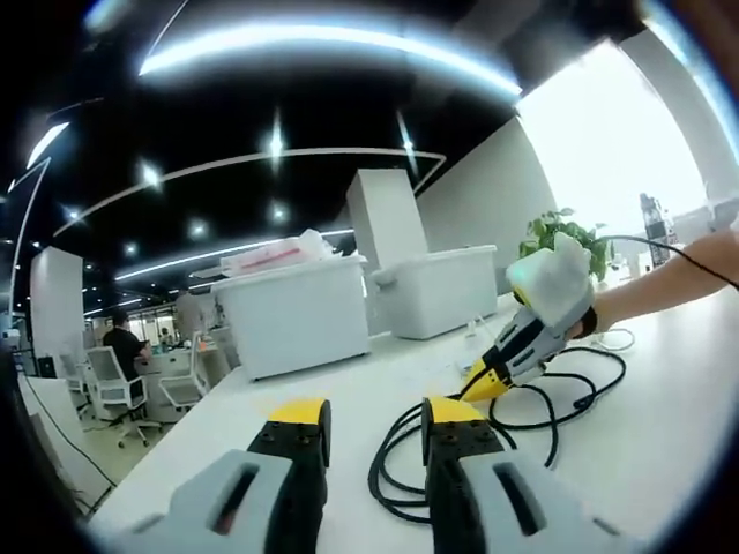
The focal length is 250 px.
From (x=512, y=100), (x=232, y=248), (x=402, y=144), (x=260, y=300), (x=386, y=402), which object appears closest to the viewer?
(x=386, y=402)

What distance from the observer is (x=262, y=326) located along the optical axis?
56.9cm

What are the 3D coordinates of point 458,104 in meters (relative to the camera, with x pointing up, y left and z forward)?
(2.178, -0.999, 2.286)

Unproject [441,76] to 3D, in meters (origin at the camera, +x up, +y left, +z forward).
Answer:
(2.194, -0.686, 1.848)

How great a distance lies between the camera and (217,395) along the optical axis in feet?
1.51

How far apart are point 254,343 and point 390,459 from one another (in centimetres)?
50.0

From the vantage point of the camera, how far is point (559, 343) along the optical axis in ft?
0.58

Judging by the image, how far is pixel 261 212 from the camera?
3950mm

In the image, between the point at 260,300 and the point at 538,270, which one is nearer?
the point at 538,270

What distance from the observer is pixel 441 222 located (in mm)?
4052

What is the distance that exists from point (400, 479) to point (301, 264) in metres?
0.53

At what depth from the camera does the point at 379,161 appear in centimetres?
340.5

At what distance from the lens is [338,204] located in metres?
4.49

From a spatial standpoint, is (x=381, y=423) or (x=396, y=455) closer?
(x=396, y=455)

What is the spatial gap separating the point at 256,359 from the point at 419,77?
2.80m

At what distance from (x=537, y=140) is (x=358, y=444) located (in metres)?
3.14

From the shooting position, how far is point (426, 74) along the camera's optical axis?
1821mm
